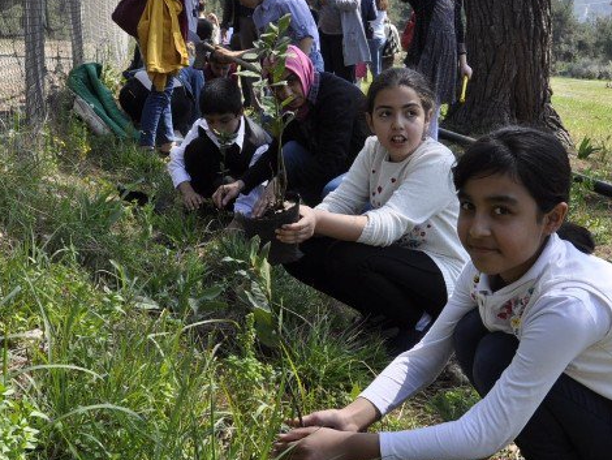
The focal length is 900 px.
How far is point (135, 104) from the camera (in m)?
6.715
